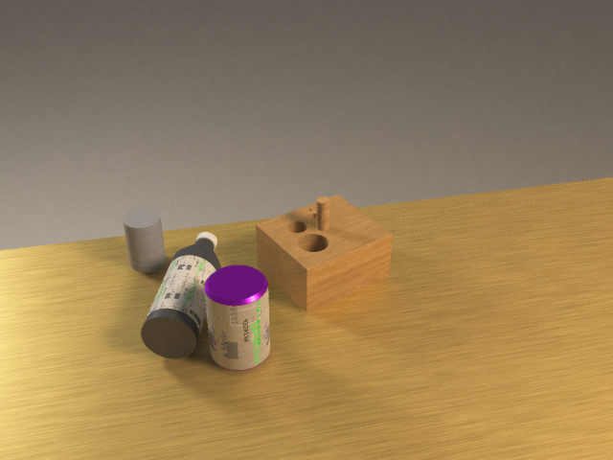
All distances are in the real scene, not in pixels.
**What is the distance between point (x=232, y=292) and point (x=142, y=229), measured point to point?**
23.0 centimetres.

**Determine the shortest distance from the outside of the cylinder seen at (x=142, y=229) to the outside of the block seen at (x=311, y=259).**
13.4 centimetres.

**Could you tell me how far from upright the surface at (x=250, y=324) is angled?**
0°.

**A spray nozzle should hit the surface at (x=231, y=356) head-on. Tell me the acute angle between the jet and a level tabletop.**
0°.

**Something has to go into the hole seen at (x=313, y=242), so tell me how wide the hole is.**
4.2 centimetres.

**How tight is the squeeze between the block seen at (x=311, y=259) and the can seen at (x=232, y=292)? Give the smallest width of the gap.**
7.3 centimetres.

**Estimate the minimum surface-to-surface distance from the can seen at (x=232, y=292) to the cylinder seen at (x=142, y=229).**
17.3 centimetres.

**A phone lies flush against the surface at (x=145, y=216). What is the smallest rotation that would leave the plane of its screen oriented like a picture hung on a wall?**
90°.

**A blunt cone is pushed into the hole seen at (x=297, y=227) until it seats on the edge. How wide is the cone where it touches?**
2.8 centimetres.

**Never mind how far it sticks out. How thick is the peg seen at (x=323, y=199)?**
1.8 centimetres.

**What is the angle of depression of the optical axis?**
34°.

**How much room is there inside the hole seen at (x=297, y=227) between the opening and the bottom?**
1.6 centimetres.

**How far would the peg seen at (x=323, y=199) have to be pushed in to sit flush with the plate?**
4.5 centimetres.

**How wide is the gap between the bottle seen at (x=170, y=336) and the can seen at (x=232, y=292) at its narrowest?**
1.1 centimetres.

